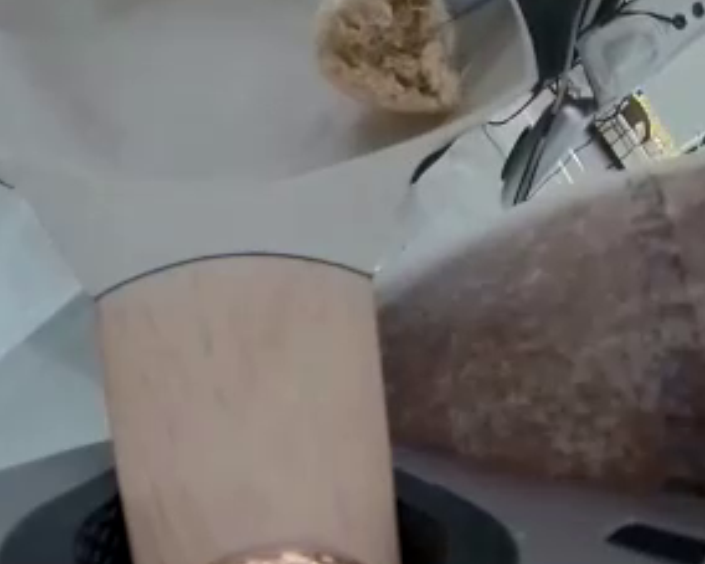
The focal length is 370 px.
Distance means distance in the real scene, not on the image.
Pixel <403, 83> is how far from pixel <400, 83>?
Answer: 0.1 centimetres.
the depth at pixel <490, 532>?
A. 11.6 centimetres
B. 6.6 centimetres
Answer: B. 6.6 centimetres
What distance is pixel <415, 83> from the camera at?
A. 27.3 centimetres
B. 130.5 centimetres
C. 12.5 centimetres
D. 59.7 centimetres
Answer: C. 12.5 centimetres
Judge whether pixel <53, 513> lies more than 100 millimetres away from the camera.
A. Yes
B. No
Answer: B. No
